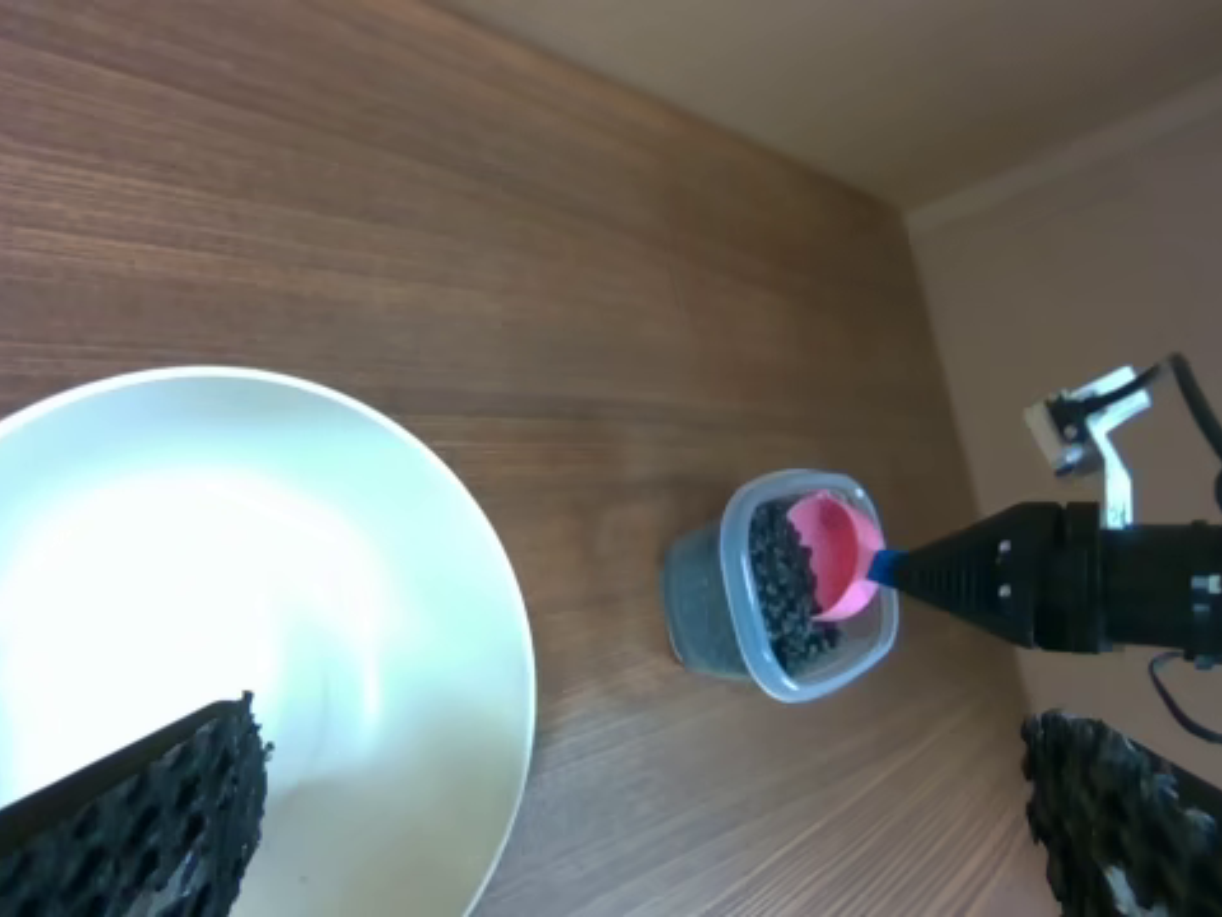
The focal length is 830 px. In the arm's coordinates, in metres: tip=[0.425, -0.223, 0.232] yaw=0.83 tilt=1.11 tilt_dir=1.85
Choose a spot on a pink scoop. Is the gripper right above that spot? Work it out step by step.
Pink scoop: pixel (843, 536)
Going straight down, the gripper lands at: (85, 789)
Error right in the picture ≈ 0.323 m
Error up in the picture ≈ 0.143 m
Picture right, in the arm's axes = (cos(yaw), sin(yaw)) = (cos(0.83), sin(0.83)) = (0.675, 0.738)
Picture up, in the arm's axes = (-sin(yaw), cos(yaw)) = (-0.738, 0.675)
Move = error right × picture right + error up × picture up = 0.323 × (0.675, 0.738) + 0.143 × (-0.738, 0.675) = (0.112, 0.335) m
New position = tip + move = (0.425, -0.223) + (0.112, 0.335) = (0.537, 0.112) m
Distance to move = √(0.112² + 0.335²) = 0.353 m
Lined up (within 0.02 m)? 0.353 ≥ 0.02, so no
